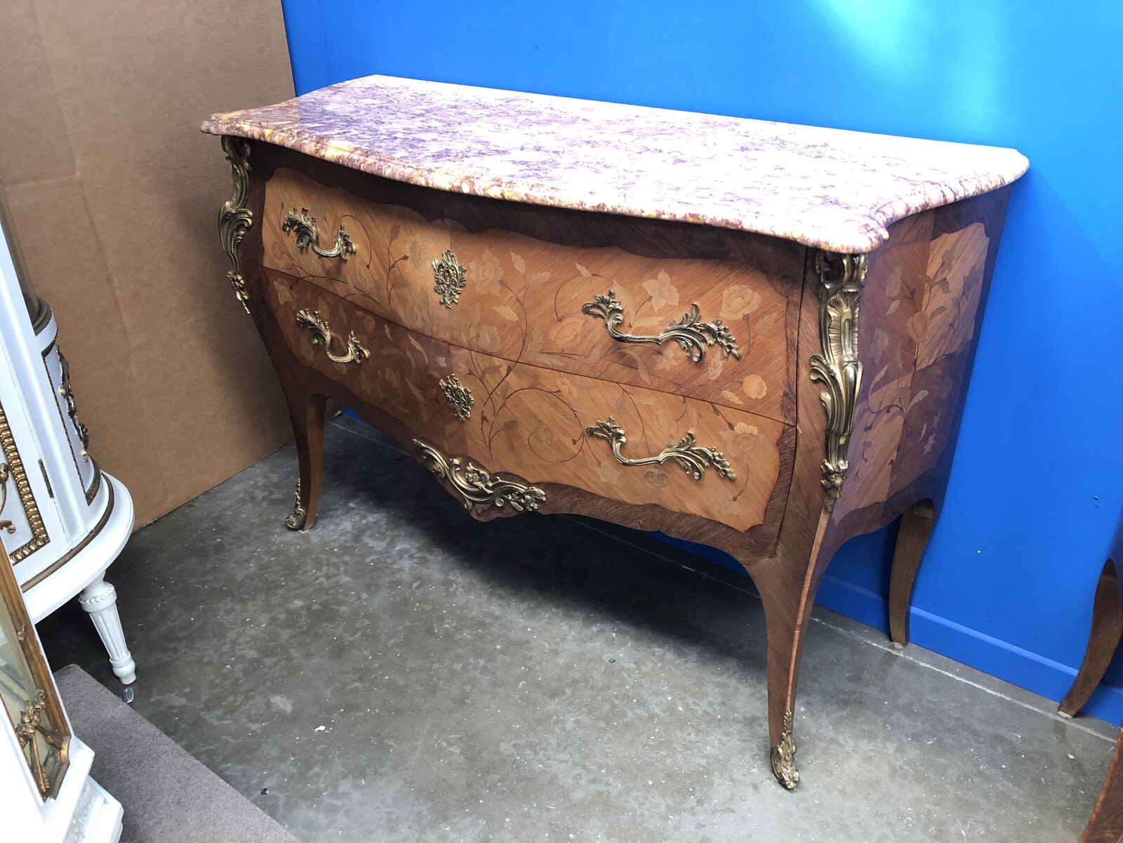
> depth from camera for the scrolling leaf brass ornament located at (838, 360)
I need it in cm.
177 cm from the camera.
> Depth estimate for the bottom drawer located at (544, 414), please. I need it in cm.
About 210 cm.
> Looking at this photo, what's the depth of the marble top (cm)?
It's roughly 203 cm from the lens.
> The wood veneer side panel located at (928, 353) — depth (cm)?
200 cm.
